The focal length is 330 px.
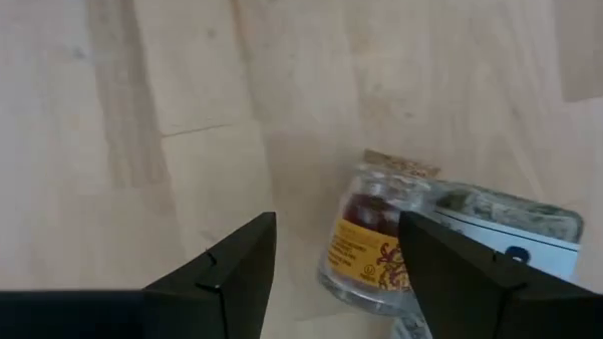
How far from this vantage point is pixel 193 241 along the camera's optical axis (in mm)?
158

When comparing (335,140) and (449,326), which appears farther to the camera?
(335,140)

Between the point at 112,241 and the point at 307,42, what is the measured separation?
134mm

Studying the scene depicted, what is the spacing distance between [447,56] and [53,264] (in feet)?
0.707

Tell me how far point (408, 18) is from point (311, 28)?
0.045 m

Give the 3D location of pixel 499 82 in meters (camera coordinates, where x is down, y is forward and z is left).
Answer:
(-0.040, 0.148, -0.092)

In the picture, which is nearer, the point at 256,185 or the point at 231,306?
the point at 231,306

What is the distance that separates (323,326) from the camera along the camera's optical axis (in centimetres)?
15.8

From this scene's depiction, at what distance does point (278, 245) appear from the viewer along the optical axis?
0.513 ft

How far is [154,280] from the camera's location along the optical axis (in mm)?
160

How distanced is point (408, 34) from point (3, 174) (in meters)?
0.206

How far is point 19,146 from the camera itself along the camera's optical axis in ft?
0.517

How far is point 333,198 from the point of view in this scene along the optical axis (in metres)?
0.154

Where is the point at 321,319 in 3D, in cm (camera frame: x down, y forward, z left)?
(7.3, 15.8, -1.0)

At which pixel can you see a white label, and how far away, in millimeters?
[505,232], 108 millimeters

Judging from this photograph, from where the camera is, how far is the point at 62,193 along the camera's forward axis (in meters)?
0.158

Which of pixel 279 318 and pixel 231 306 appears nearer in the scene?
pixel 231 306

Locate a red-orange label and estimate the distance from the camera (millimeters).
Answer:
[379, 241], 116 millimeters

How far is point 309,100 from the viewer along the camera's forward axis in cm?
15.2
